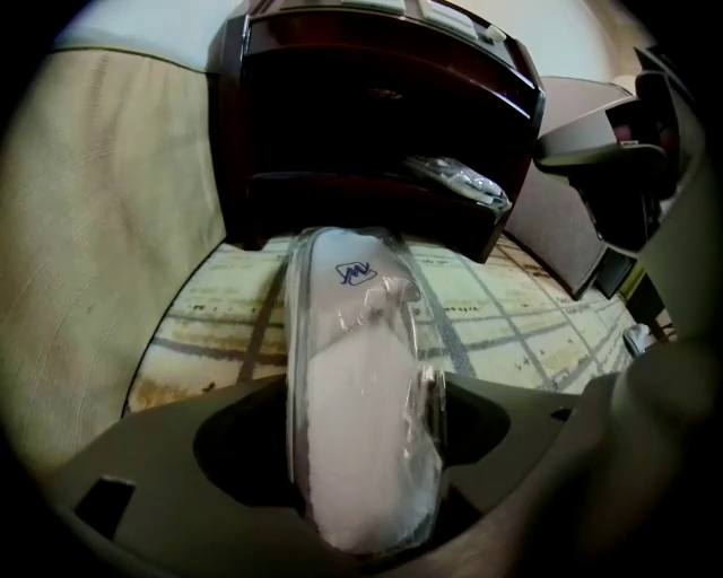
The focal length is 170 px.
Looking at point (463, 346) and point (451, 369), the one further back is point (463, 346).
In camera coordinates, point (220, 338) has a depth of 6.0 inches.
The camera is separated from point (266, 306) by 7.6 inches.
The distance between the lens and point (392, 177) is 10.4 inches.
